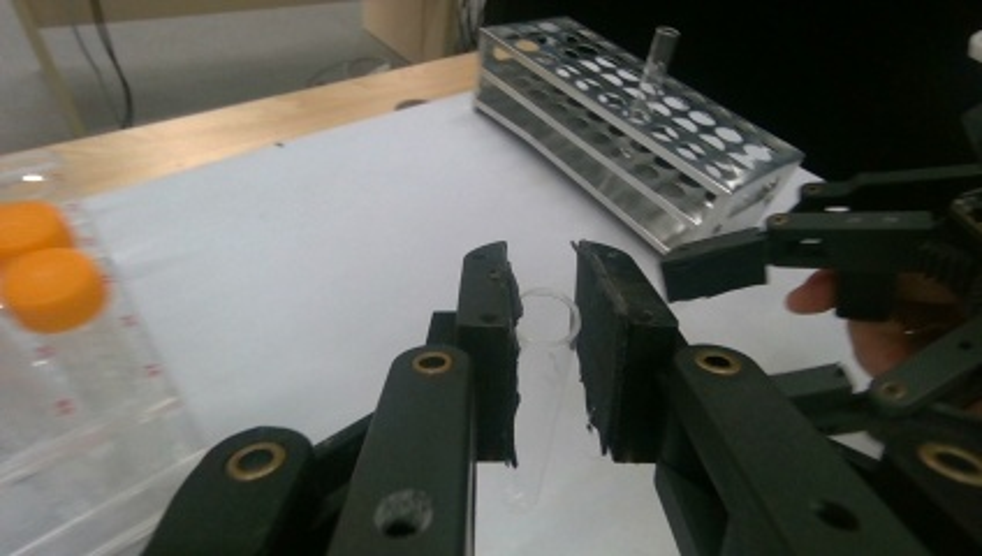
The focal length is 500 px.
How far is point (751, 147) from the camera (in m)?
0.34
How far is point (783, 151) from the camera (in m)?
0.34
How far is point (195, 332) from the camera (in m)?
0.26
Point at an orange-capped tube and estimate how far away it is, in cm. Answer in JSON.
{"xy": [52, 286], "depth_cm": 12.4}
